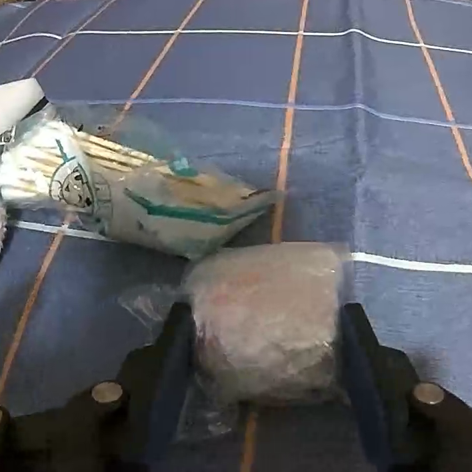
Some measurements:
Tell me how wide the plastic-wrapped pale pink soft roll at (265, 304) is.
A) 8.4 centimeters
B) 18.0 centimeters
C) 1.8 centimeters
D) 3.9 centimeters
D
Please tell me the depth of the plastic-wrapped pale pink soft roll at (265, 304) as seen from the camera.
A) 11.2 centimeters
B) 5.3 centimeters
A
